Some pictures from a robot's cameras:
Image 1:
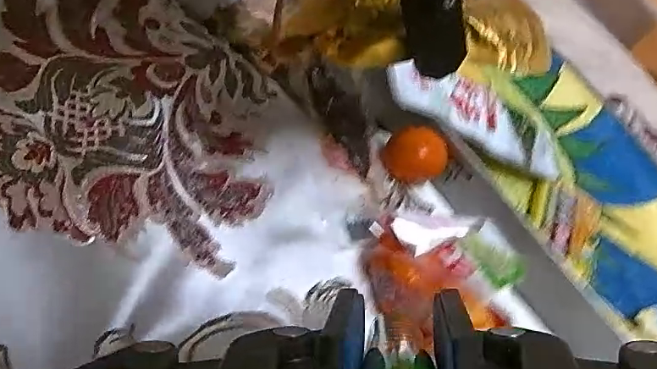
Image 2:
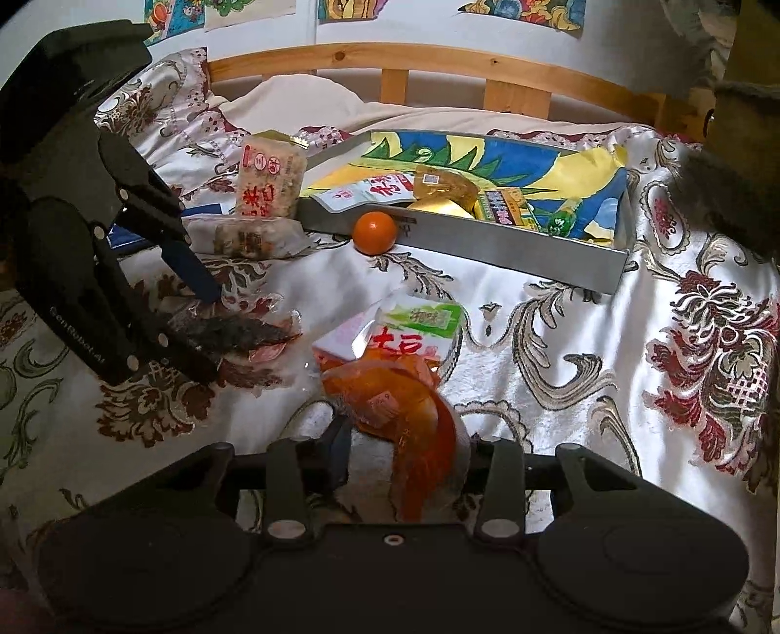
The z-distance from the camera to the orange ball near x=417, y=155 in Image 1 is 13.0 in.
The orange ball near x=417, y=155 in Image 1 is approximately 1.4 in in width.
